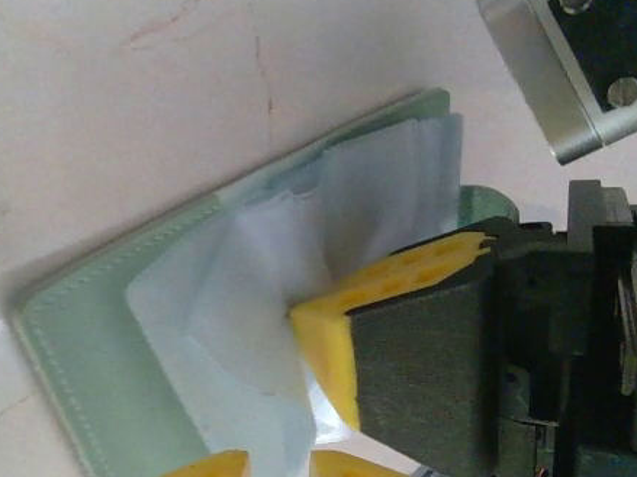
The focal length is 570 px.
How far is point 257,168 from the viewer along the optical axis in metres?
0.16

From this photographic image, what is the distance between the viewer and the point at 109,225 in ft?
0.43

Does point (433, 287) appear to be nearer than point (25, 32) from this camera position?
No

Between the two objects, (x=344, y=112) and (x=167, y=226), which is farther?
(x=344, y=112)

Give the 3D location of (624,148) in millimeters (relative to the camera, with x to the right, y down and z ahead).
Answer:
(190, -56, 374)

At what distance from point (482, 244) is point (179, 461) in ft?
0.35

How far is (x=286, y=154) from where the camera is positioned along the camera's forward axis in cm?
16.7

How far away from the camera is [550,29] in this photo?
0.376 feet

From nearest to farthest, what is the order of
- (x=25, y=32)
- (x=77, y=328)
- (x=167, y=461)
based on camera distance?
(x=25, y=32), (x=77, y=328), (x=167, y=461)

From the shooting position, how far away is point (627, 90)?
0.374 ft

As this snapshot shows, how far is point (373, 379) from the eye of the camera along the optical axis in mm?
149

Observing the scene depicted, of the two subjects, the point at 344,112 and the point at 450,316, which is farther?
the point at 344,112

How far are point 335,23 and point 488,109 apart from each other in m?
0.10

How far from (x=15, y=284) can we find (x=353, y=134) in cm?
11.0

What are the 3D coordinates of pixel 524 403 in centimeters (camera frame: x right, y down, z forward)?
(5.0, 4.0, 14.0)

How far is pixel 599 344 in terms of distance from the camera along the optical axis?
13.5 centimetres

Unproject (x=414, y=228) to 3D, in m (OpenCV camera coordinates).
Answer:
(0.035, -0.004, 0.216)

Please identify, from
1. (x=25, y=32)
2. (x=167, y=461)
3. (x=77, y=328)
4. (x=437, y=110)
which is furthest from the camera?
(x=437, y=110)

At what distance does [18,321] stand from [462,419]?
0.353 ft

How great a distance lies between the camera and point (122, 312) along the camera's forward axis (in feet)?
0.46

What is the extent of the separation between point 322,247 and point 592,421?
95 mm

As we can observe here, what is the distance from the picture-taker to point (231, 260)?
0.16 metres

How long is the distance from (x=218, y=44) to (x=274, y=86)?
2.2cm
